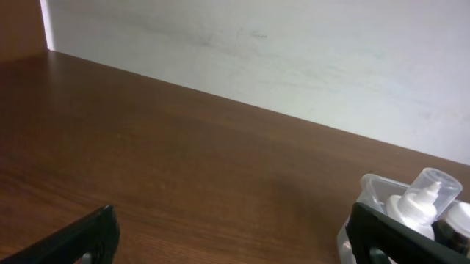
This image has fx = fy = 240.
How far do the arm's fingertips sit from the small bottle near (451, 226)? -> The separation between the fingertips and the small bottle near (451, 226) measures 26.6 cm.
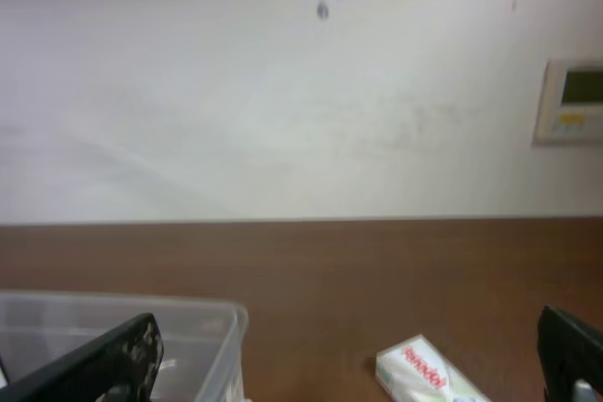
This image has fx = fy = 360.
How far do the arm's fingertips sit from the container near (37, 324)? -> The separation between the fingertips and the container near (37, 324) measures 31.9 cm.
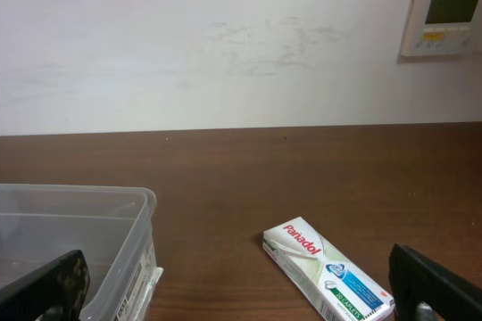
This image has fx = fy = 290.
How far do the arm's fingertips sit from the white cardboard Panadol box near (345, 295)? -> The separation between the fingertips and the white cardboard Panadol box near (345, 295) measures 18.9 cm.
